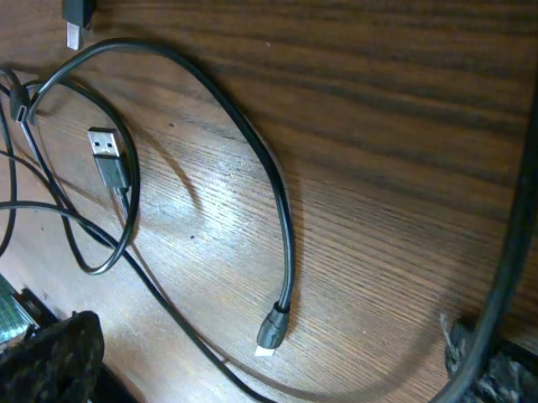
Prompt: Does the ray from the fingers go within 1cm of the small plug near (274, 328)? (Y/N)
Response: N

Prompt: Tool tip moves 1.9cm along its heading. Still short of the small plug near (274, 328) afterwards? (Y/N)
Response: Y

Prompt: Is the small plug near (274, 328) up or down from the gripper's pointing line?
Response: down

